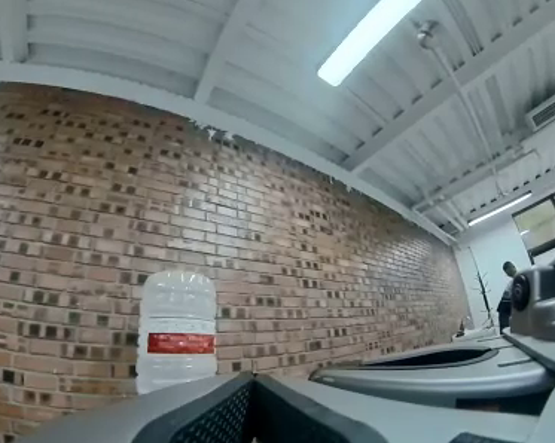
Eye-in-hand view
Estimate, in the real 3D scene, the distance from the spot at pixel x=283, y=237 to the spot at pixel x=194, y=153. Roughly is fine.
Roughly 82 centimeters.
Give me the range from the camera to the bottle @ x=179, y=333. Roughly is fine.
Roughly 52 centimeters.
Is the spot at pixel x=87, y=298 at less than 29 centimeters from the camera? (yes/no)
No.
